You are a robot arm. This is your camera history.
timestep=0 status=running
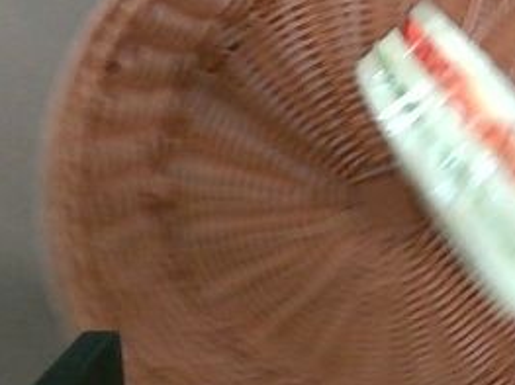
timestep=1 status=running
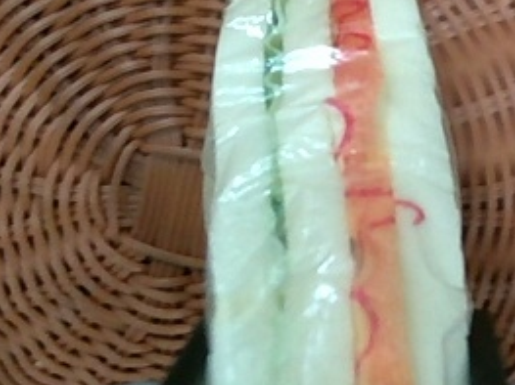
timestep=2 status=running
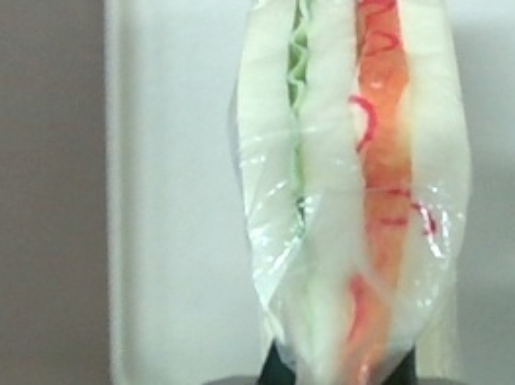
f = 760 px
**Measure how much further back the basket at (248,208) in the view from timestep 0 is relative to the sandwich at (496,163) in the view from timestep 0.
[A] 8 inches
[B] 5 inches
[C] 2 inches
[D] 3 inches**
B

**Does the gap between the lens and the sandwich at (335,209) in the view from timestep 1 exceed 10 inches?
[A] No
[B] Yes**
A

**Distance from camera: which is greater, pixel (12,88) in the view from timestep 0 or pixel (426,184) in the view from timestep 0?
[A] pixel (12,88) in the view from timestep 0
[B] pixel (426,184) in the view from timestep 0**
A

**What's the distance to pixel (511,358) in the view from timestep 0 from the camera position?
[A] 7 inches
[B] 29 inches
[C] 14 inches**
C

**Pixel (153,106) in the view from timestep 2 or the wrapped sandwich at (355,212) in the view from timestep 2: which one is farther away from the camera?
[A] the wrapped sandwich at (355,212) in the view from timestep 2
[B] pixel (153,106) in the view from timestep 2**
B

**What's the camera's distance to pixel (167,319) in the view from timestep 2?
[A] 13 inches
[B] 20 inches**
A

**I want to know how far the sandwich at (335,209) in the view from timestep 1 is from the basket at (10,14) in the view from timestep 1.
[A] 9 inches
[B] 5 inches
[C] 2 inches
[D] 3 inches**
B

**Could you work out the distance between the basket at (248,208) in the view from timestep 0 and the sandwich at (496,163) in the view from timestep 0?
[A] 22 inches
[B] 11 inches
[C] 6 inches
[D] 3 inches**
C

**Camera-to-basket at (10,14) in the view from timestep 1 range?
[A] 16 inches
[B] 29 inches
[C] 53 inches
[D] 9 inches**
D

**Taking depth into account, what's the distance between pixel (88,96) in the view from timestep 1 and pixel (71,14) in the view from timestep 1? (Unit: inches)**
1 inch

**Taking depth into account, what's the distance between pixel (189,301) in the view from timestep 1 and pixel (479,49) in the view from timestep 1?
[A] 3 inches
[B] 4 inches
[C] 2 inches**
B

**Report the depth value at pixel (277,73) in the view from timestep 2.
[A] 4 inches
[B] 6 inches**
B

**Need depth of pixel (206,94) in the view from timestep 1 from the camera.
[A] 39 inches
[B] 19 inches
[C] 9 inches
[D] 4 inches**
C

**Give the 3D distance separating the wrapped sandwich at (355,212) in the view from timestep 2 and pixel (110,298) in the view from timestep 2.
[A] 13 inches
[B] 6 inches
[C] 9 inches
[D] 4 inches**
C

